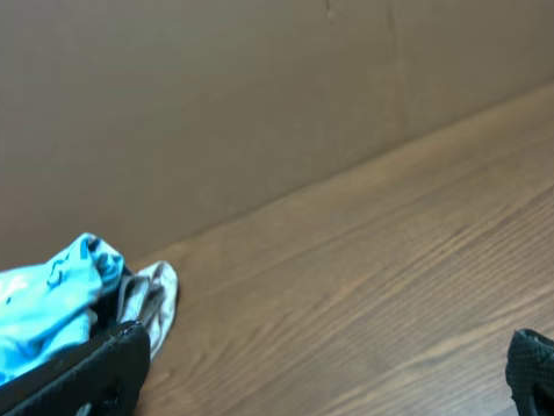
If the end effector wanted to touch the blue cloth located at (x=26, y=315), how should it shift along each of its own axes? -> left 24.3 cm, down 13.5 cm, forward 15.9 cm
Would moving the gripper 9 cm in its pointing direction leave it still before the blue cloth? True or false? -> true
